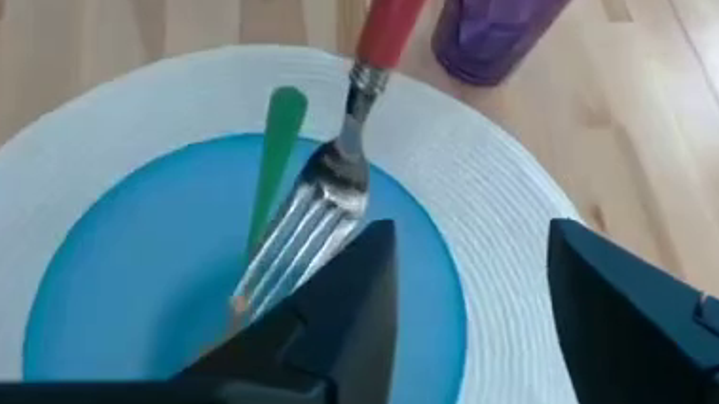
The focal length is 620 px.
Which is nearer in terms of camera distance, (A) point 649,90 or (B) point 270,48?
(B) point 270,48

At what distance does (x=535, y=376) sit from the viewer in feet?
1.10

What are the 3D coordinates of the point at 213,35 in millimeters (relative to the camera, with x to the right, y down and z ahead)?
(-91, -106, 395)

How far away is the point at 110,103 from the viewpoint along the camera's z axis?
36.2 centimetres

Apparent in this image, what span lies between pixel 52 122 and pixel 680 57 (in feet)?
1.45

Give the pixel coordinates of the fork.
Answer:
(332, 177)

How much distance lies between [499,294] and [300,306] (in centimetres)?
29.1

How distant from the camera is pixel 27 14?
379mm

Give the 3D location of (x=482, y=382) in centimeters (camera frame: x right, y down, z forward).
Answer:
(6.6, 9.4, 32.9)

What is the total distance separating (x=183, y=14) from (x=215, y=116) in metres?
0.08

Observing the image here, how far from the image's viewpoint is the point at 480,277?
0.35 metres

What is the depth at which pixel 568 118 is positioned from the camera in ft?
1.36

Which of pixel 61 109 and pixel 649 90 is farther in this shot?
pixel 649 90

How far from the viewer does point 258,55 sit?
0.39 meters

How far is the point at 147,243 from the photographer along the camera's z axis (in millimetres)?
290

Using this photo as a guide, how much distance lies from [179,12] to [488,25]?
7.71 inches

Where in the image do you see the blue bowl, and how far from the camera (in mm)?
(186,266), 315 mm

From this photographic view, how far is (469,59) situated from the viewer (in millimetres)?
395

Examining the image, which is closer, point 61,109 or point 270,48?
point 61,109
